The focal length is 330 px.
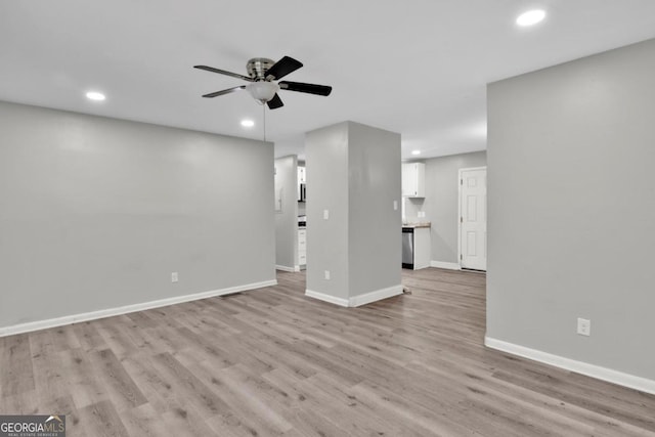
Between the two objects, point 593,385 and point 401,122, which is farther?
point 401,122

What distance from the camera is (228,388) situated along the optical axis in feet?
7.82

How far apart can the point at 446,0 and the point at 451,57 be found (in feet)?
2.49

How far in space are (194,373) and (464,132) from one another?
188 inches

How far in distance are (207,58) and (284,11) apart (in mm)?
899

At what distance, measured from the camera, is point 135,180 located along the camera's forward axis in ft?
14.1

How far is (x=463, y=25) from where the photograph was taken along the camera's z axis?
2.13m

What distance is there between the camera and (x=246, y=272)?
5379mm

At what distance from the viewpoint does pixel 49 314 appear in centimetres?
372

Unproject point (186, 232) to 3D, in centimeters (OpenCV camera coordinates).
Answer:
(-203, 21, 475)

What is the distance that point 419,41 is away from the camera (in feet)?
7.65

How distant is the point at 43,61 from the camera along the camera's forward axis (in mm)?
2600

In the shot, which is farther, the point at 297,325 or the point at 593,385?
the point at 297,325

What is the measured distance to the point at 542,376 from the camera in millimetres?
2523

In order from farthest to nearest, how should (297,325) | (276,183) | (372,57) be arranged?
(276,183)
(297,325)
(372,57)

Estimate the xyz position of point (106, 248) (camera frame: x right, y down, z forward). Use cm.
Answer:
(-275, 37, 410)

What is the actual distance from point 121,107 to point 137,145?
67 cm

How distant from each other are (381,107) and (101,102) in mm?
3080

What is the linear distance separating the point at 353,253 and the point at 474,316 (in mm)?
1652

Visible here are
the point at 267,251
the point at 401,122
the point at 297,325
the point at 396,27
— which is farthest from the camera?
the point at 267,251

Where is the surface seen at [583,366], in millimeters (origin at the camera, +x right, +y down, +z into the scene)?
(1996, 1155, 2557)

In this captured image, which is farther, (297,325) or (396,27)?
(297,325)

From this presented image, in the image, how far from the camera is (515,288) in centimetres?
293
